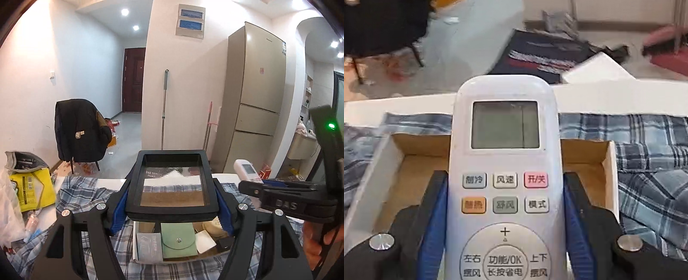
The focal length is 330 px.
Does the box @ column 406, row 161 sit beyond the 9 in mark from the camera?

Yes

Okay, point column 390, row 79 versus the white AUX remote @ column 504, row 252: which one's closer to the camera?

white AUX remote @ column 504, row 252

Could you check if point column 675, row 54 is closer to the camera than 100 in?

Yes

Please report the distance between the lens and point column 597, row 257. [inches] Just the number.

3.1

